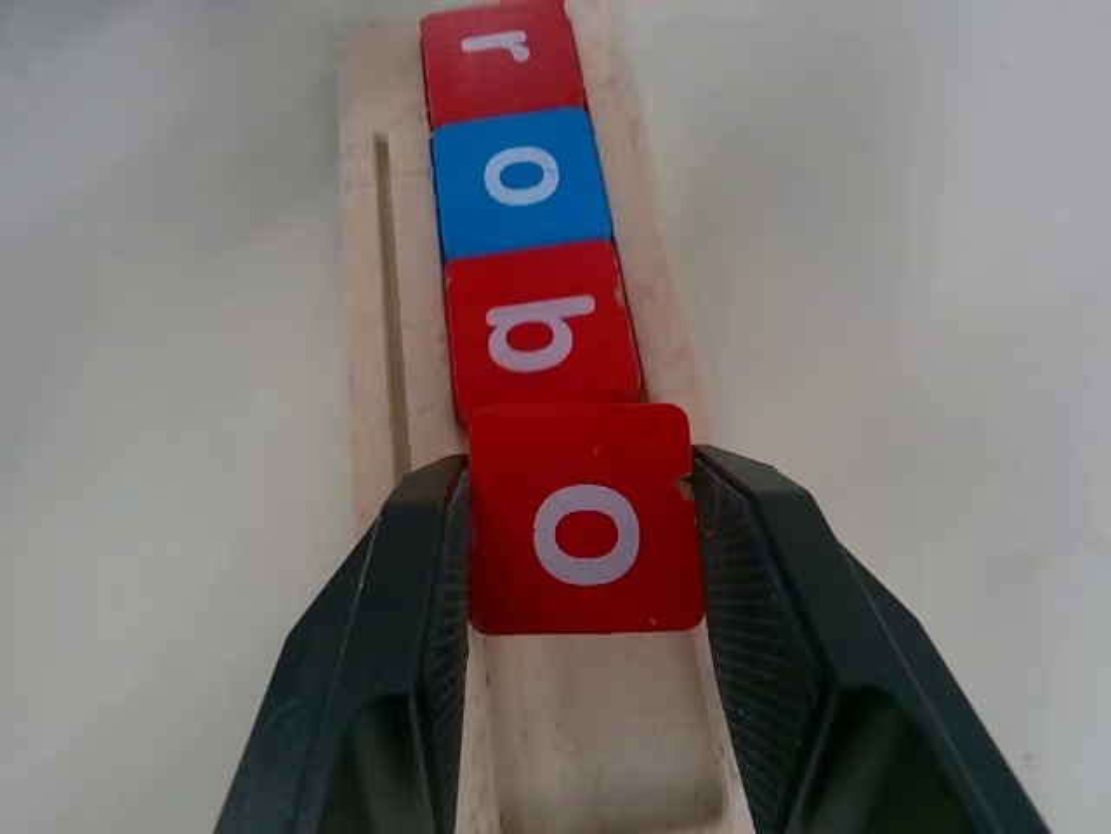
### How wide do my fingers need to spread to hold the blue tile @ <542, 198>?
around 3.0 cm

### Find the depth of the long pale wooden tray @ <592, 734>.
around 10.6 cm

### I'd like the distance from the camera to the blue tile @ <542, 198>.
around 12.3 cm

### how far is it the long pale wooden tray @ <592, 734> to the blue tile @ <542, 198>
around 9.1 cm

